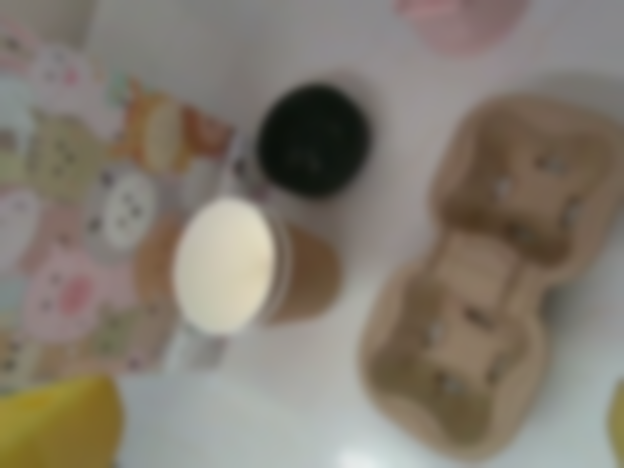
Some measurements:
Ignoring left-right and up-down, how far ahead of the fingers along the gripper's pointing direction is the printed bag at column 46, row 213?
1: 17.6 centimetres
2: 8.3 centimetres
1
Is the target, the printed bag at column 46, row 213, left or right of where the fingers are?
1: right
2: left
2
